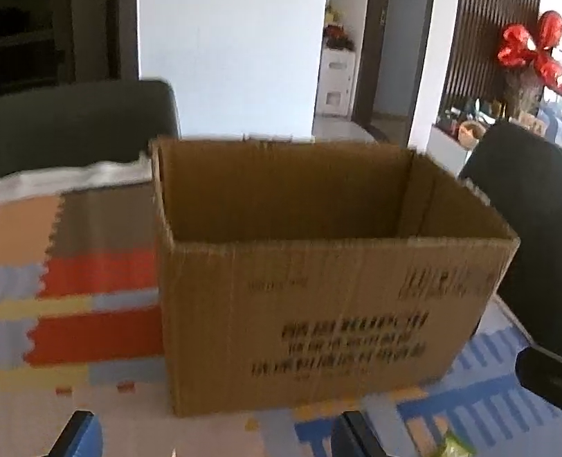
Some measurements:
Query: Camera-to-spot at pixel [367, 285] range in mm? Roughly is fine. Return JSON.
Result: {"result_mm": 238}
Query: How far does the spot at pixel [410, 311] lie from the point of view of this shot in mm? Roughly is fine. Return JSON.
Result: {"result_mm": 262}
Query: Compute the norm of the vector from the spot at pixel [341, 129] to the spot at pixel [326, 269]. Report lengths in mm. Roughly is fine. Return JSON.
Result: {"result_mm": 3308}
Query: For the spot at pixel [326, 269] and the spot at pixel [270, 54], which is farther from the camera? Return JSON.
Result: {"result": "spot at pixel [270, 54]"}
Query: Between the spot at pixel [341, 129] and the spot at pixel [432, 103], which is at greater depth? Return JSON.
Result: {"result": "spot at pixel [341, 129]"}
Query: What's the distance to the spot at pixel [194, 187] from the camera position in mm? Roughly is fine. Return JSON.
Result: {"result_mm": 335}
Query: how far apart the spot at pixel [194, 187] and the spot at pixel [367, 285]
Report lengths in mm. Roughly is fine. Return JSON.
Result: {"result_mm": 165}
